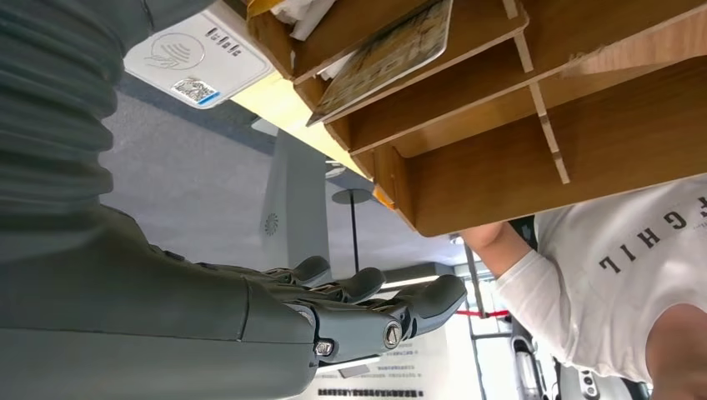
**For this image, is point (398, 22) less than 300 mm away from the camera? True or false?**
true

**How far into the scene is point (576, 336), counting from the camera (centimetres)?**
66.4 cm, roughly.

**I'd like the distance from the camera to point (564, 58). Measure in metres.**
Looks like 0.152 m.

